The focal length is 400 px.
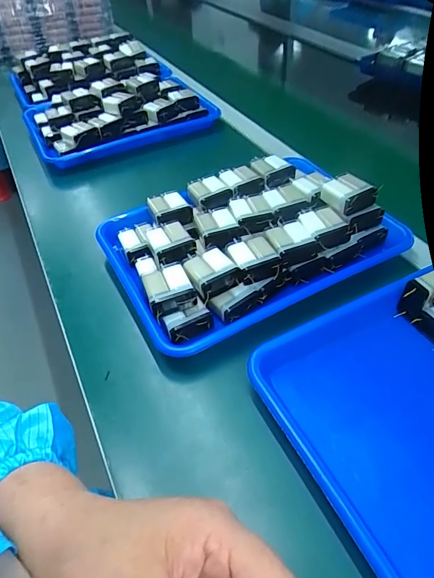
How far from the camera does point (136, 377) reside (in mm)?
397

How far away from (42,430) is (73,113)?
0.652m

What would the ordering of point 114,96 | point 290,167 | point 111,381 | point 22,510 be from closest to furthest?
1. point 22,510
2. point 111,381
3. point 290,167
4. point 114,96

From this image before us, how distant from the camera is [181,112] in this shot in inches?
30.15

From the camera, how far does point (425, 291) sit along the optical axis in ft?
1.289

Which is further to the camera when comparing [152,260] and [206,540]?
[152,260]

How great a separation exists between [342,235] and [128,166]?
423 mm

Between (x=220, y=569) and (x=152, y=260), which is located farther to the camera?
(x=152, y=260)

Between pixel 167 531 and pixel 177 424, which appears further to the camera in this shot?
pixel 177 424

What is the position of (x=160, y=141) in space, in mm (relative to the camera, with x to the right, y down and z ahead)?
(-105, -274, 740)

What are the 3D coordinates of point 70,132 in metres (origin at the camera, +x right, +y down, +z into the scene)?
(-0.251, -0.269, 0.686)

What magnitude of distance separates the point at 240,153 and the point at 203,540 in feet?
2.290

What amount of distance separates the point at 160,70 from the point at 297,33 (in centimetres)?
75.6

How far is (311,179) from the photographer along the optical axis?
0.542m

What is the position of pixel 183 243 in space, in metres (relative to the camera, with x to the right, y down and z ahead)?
(-0.038, -0.052, 0.452)

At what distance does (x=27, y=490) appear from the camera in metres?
0.216

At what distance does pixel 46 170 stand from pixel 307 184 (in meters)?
0.442

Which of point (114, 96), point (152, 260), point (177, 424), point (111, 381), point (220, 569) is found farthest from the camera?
point (114, 96)

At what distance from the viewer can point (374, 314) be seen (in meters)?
0.417

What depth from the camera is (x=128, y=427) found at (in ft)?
1.189

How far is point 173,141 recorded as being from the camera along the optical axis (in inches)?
29.36

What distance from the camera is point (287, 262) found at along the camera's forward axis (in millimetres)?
448

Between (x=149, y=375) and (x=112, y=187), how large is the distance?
16.18 inches
